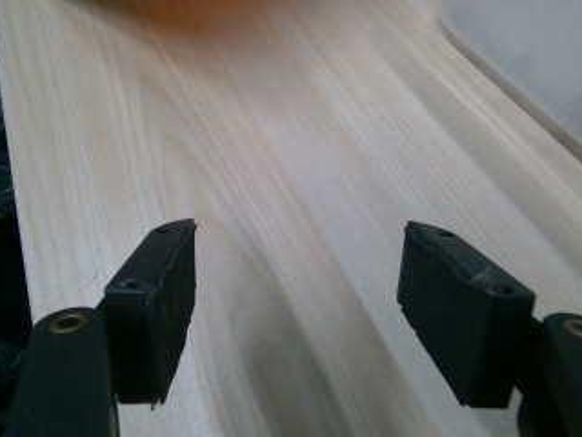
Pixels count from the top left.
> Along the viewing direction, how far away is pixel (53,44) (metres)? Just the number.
0.202
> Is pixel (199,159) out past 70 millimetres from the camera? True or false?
true
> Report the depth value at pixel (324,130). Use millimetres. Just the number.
166
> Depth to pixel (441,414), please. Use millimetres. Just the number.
117
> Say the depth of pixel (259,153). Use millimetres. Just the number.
163
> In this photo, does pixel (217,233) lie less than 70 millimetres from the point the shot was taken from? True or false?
false
